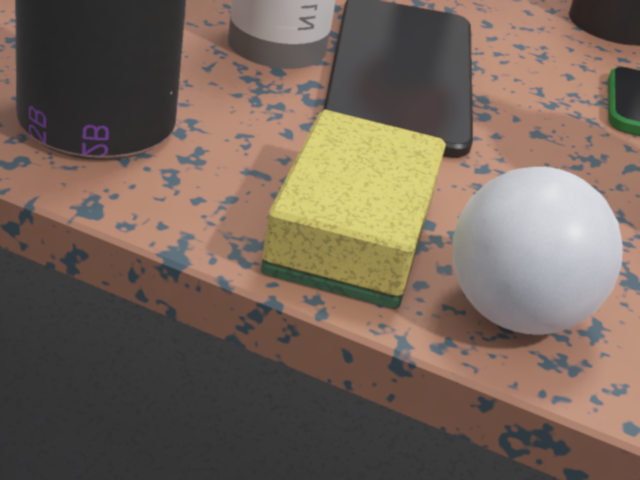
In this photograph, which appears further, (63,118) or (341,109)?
(341,109)

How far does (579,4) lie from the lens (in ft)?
2.339

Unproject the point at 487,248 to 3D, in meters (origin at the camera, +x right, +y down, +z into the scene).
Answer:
(0.063, 0.003, 0.428)

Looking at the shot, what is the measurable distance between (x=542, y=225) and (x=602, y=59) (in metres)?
0.295

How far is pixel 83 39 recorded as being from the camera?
18.82 inches

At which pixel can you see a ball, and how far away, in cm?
(537,250), 42.0 cm

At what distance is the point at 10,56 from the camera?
583mm

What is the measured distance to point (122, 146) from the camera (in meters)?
0.513

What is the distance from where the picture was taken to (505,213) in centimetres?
42.7

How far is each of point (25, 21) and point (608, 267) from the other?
26.2cm

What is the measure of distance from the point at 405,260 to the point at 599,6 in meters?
0.325

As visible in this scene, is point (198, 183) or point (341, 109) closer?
point (198, 183)

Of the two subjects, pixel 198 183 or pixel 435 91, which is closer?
pixel 198 183

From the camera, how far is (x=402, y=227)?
0.453 meters

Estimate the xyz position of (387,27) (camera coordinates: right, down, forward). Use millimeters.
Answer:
(39, -122, 657)

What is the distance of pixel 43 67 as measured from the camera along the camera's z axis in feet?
1.613

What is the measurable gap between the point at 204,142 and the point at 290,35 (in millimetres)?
95

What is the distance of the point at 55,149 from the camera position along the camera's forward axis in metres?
0.512
